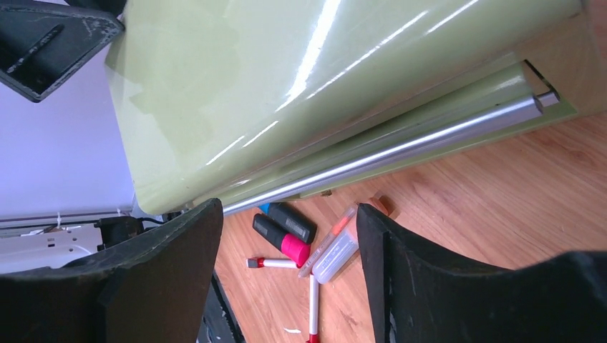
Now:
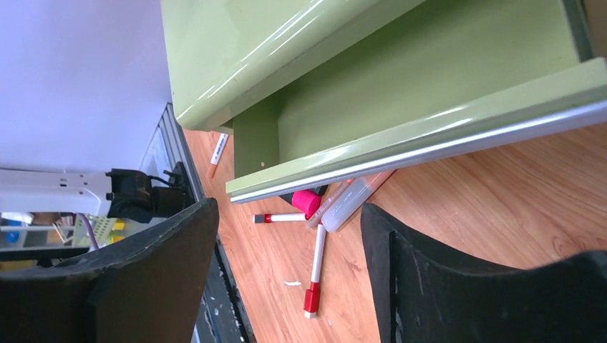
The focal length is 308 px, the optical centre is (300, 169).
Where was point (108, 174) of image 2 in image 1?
[97, 225]
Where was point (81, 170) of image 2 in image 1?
[75, 209]
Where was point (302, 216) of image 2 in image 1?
[293, 264]
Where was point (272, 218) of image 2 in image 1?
[265, 263]
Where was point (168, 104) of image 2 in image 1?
hidden
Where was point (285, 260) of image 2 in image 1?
[282, 306]
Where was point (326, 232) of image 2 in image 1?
[318, 283]
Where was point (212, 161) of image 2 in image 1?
hidden
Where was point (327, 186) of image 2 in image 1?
[315, 233]
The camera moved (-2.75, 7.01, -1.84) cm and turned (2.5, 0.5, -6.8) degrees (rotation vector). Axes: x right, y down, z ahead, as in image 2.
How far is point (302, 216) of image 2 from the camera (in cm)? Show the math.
Same point in image 1: (293, 264)
Lens distortion: small
Without the rotation = (293, 264) rotated by (-2.5, -0.5, 6.8) degrees = (278, 277)
Parallax in y = 277 − 216 = 61 px
Pixels from centre = 277 − 169 = 108 px
Depth = (focal length × move down − pixels from centre × move ahead) / parallax = (308 × 7.01 − 108 × (-1.84)) / 61 = (2159.08 − (-198.72)) / 61 = 2357.8 / 61 = 38.7 cm
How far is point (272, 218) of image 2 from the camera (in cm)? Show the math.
Same point in image 1: (265, 263)
Lens distortion: small
Without the rotation = (265, 263) rotated by (-2.5, -0.5, 6.8) degrees = (250, 273)
Parallax in y = 273 − 218 = 55 px
Pixels from centre = 273 − 169 = 104 px
Depth = (focal length × move down − pixels from centre × move ahead) / parallax = (308 × 7.01 − 104 × (-1.84)) / 55 = (2159.08 − (-191.36)) / 55 = 2350.44 / 55 = 42.7 cm
